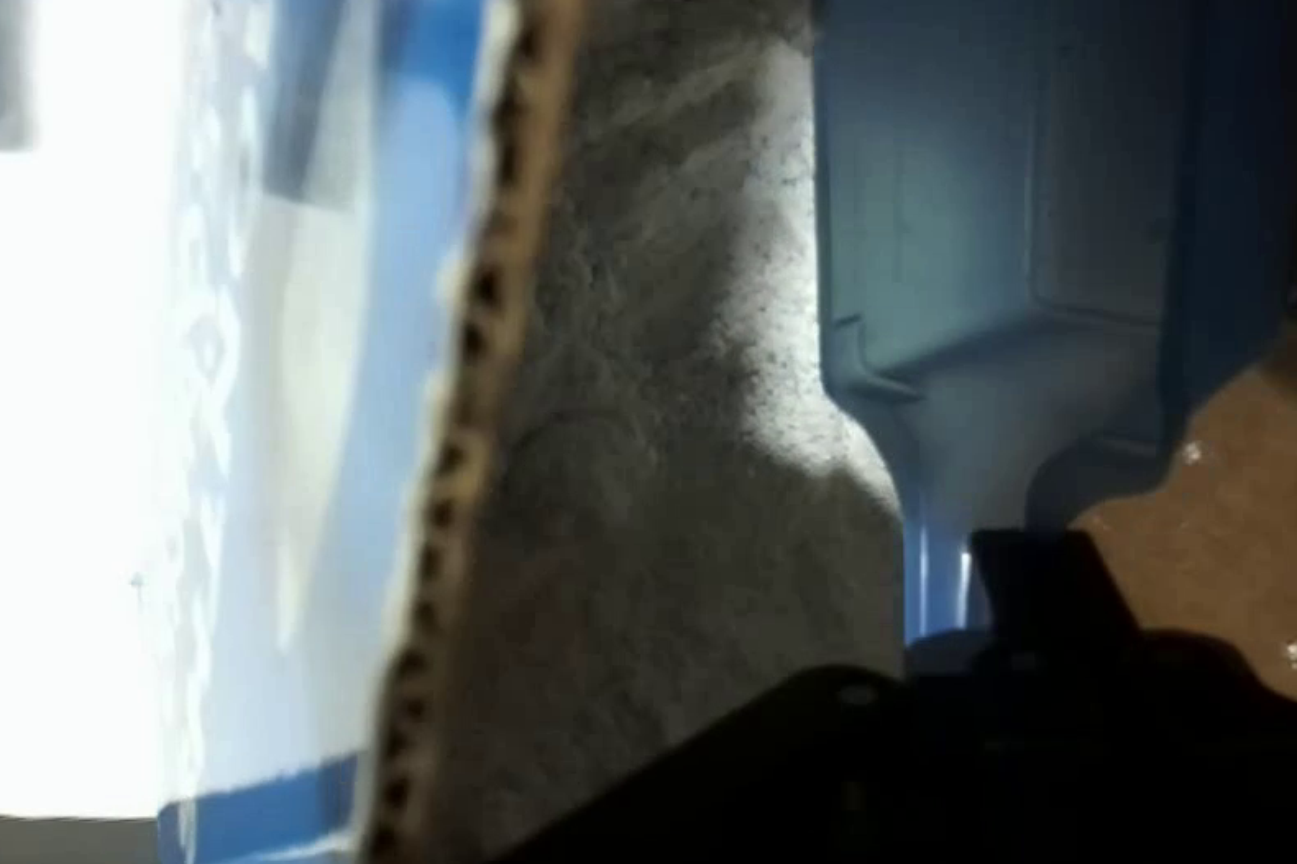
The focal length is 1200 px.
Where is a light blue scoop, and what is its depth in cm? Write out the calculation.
Pixel: (979, 240)
Endpoints: (818, 261), (1291, 261)
Size in pixels = 1291 − 818 = 473 px
True size ≈ 6.4 cm
Depth = focal length × true size ÷ size in pixels = 1200 × 6.4 ÷ 473 = 16.2 cm
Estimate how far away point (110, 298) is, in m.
0.265
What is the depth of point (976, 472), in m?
0.163
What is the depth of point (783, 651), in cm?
28.8
